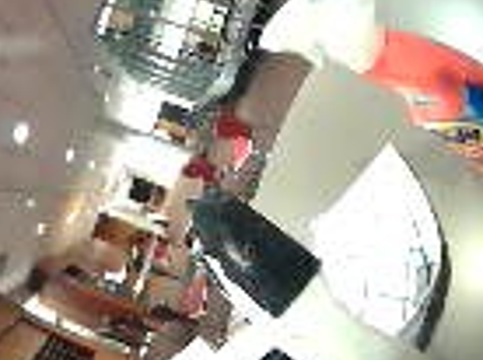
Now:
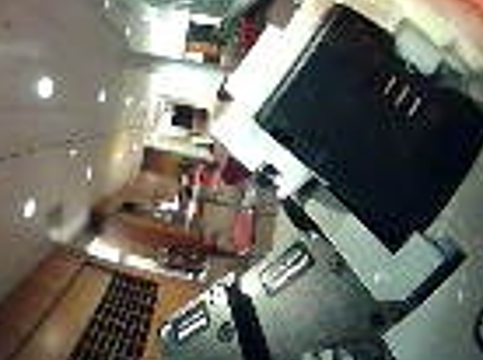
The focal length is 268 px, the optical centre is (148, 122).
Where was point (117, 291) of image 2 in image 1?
[51, 352]
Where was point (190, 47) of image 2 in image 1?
[160, 124]
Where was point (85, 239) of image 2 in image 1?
[24, 294]
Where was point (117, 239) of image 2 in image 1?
[55, 301]
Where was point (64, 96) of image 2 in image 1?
[36, 145]
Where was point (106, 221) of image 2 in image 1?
[47, 282]
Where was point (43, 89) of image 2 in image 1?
[18, 133]
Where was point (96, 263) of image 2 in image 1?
[31, 321]
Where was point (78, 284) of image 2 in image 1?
[10, 338]
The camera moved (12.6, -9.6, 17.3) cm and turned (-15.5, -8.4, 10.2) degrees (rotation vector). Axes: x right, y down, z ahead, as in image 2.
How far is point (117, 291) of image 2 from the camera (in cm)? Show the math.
Match in image 1: (51, 352)
Lens distortion: too large to triangulate
Depth: about 391.2 cm
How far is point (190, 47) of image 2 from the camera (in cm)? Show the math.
Match in image 1: (160, 124)
Lens distortion: small
Without the rotation = (160, 124) rotated by (15.5, 8.4, -10.2) degrees = (195, 43)
Shift in x = 195 - 190 = 5 px, too small to triangulate
Depth: about 595.3 cm
